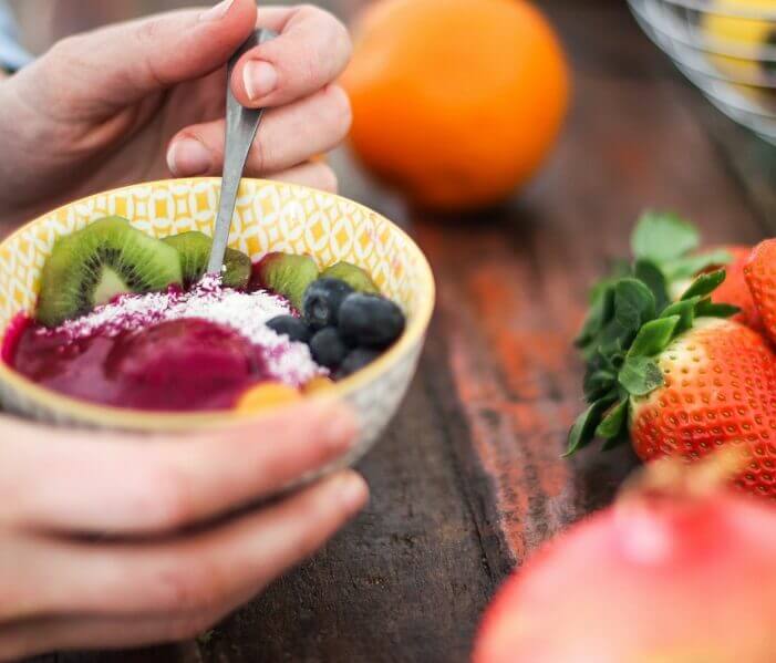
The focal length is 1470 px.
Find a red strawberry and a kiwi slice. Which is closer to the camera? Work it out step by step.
Red strawberry: pixel (738, 288), depth ≈ 48.9 cm
Kiwi slice: pixel (102, 269), depth ≈ 43.1 cm
Compare the depths: 43.1 < 48.9
Closer: kiwi slice
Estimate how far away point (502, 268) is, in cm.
65.0
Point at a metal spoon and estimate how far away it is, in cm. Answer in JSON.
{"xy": [234, 154], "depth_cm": 46.8}
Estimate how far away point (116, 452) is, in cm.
33.6
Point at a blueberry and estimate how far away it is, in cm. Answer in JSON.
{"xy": [370, 320], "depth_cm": 39.2}
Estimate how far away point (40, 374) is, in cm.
39.3
